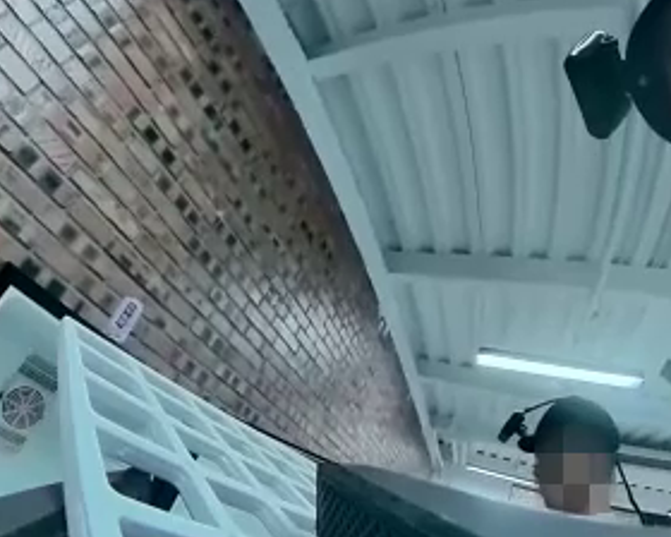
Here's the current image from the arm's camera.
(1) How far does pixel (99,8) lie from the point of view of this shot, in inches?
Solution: 27.0
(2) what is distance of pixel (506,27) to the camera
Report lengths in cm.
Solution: 125.1
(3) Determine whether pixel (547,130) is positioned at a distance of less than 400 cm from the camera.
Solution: yes
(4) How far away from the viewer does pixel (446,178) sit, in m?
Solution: 2.166
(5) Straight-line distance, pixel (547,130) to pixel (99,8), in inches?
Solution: 75.5
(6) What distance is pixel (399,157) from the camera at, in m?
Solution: 2.146
